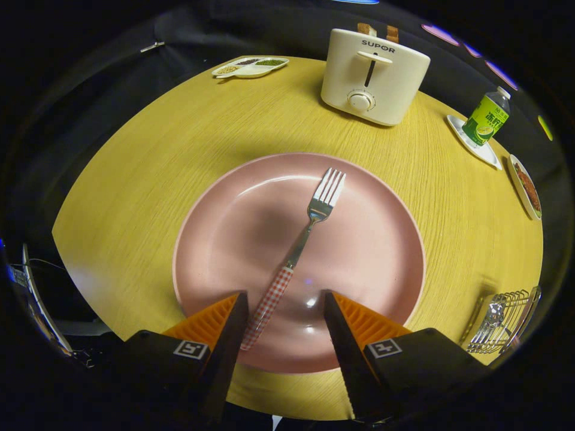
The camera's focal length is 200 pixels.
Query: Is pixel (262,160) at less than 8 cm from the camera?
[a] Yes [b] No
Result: [b] No
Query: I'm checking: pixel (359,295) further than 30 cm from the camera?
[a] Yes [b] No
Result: [b] No
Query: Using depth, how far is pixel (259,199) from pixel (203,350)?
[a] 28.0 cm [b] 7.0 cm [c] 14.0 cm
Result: [c] 14.0 cm
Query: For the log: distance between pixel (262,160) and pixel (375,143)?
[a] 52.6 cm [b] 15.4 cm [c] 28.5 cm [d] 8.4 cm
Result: [b] 15.4 cm
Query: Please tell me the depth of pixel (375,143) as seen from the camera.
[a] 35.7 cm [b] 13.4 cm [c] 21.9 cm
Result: [c] 21.9 cm
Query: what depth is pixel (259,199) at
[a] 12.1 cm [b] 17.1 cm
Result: [b] 17.1 cm
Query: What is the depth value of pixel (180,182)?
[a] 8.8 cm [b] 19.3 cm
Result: [b] 19.3 cm
